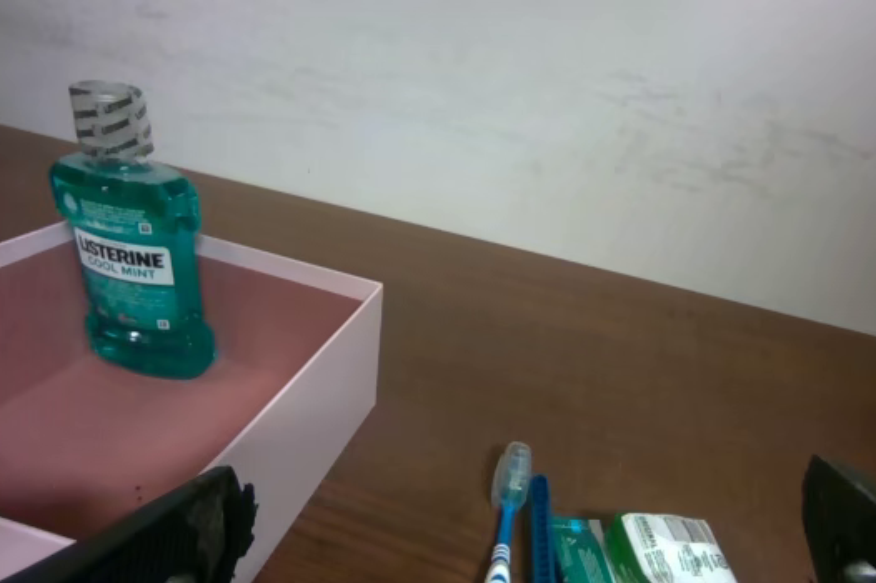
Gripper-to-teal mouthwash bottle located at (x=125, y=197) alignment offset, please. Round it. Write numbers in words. left twenty centimetres, then up zero centimetres
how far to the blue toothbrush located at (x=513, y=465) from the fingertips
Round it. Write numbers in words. twenty-two centimetres
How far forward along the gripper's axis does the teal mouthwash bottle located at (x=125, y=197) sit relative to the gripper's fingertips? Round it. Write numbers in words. twenty-one centimetres
